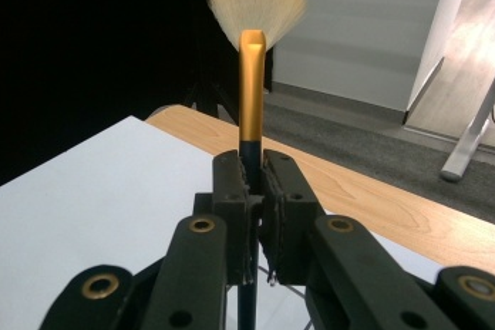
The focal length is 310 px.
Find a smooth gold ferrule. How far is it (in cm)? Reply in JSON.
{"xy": [252, 41], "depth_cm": 8.9}
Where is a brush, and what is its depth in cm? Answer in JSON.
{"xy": [256, 16], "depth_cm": 9.0}
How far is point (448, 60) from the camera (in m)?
2.02
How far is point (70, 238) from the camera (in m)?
0.34
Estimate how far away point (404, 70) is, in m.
1.39
